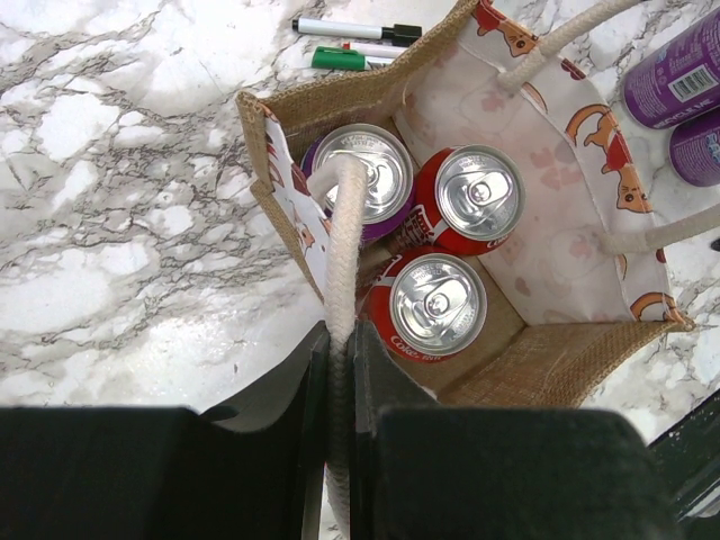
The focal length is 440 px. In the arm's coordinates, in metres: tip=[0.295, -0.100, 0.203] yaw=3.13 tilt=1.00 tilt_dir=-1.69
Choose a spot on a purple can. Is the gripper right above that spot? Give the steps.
Purple can: pixel (673, 84)
Spot straight below the gripper: (309, 330)
Error right in the picture ≈ 0.282 m
Error up in the picture ≈ 0.193 m
Picture right, in the arm's axes = (cos(yaw), sin(yaw)) = (cos(3.13), sin(3.13)) = (-1.000, 0.012)
Picture up, in the arm's axes = (-sin(yaw), cos(yaw)) = (-0.012, -1.000)
Move = error right * picture right + error up * picture up = 0.282 * (-1.000, 0.012) + 0.193 * (-0.012, -1.000) = (-0.284, -0.190) m
New position = tip + move = (0.295, -0.100) + (-0.284, -0.190) = (0.011, -0.290) m
Length of the move = sqrt((-0.284)^2 + (-0.190)^2) = 0.342 m
Lined up (within 0.02 m)? 0.342 >= 0.02, so no
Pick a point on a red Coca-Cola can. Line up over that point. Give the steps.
Red Coca-Cola can: pixel (466, 213)
Spot straight below the gripper: (309, 330)
Error right in the picture ≈ 0.076 m
Error up in the picture ≈ 0.063 m
Picture right, in the arm's axes = (cos(yaw), sin(yaw)) = (cos(3.13), sin(3.13)) = (-1.000, 0.012)
Picture up, in the arm's axes = (-sin(yaw), cos(yaw)) = (-0.012, -1.000)
Move = error right * picture right + error up * picture up = 0.076 * (-1.000, 0.012) + 0.063 * (-0.012, -1.000) = (-0.077, -0.062) m
New position = tip + move = (0.295, -0.100) + (-0.077, -0.062) = (0.218, -0.162) m
Length of the move = sqrt((-0.077)^2 + (-0.062)^2) = 0.099 m
Lined up already (within 0.02 m)? 0.099 >= 0.02, so no
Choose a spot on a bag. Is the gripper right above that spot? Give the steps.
Bag: pixel (578, 289)
Spot straight below the gripper: (309, 330)
Error right in the picture ≈ 0.157 m
Error up in the picture ≈ 0.024 m
Picture right, in the arm's axes = (cos(yaw), sin(yaw)) = (cos(3.13), sin(3.13)) = (-1.000, 0.012)
Picture up, in the arm's axes = (-sin(yaw), cos(yaw)) = (-0.012, -1.000)
Move = error right * picture right + error up * picture up = 0.157 * (-1.000, 0.012) + 0.024 * (-0.012, -1.000) = (-0.157, -0.022) m
New position = tip + move = (0.295, -0.100) + (-0.157, -0.022) = (0.138, -0.122) m
Length of the move = sqrt((-0.157)^2 + (-0.022)^2) = 0.159 m
Lined up (within 0.02 m)? 0.159 >= 0.02, so no
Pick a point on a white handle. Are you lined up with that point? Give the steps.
White handle: pixel (586, 21)
Spot straight below the gripper: (309, 330)
Error right in the picture ≈ 0.113 m
Error up in the picture ≈ 0.140 m
Picture right, in the arm's axes = (cos(yaw), sin(yaw)) = (cos(3.13), sin(3.13)) = (-1.000, 0.012)
Picture up, in the arm's axes = (-sin(yaw), cos(yaw)) = (-0.012, -1.000)
Move = error right * picture right + error up * picture up = 0.113 * (-1.000, 0.012) + 0.140 * (-0.012, -1.000) = (-0.115, -0.139) m
New position = tip + move = (0.295, -0.100) + (-0.115, -0.139) = (0.180, -0.239) m
Length of the move = sqrt((-0.115)^2 + (-0.139)^2) = 0.180 m
Lined up (within 0.02 m)? 0.180 >= 0.02, so no
